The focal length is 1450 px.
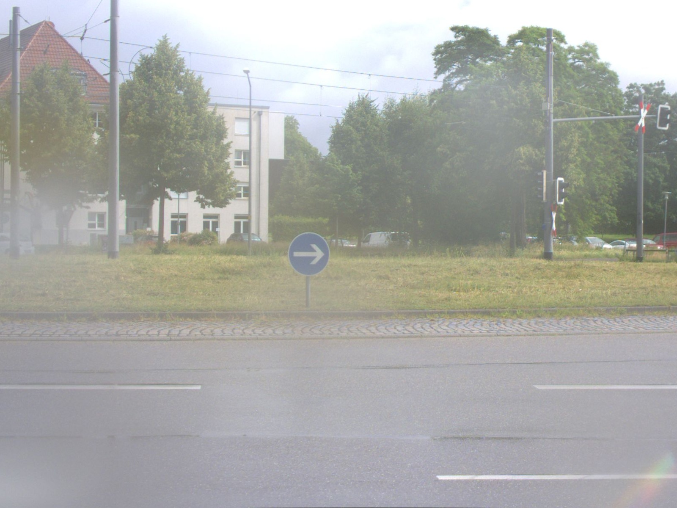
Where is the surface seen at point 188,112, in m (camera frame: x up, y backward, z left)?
(7.66, -79.26, 8.20)

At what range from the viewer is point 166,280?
2473 cm

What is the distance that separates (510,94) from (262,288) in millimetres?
56670

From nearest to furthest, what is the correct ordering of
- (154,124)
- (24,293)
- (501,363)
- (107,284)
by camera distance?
(501,363), (24,293), (107,284), (154,124)

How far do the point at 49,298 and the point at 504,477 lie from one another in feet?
41.5

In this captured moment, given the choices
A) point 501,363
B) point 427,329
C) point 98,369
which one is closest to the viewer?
point 98,369

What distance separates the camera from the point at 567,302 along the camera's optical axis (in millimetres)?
20893

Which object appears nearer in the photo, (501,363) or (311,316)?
(501,363)

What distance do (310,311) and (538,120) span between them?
58333mm

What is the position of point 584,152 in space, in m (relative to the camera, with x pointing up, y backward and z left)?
(5.26, -75.60, -12.85)

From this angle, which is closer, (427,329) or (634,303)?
(427,329)

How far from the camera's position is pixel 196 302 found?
1981 cm

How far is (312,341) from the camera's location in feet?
55.9

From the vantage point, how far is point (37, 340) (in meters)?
16.5

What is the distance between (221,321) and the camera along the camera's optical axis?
18.6 meters

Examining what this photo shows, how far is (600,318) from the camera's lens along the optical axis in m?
20.0

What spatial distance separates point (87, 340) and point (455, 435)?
753 centimetres

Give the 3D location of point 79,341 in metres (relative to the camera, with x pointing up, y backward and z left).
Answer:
(-0.99, -16.53, 2.94)

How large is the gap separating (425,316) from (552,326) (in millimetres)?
1822

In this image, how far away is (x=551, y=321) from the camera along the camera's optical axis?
1934 cm

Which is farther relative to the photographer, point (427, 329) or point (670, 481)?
point (427, 329)

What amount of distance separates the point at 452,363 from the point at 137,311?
544 centimetres

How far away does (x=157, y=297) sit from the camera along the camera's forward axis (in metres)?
20.5
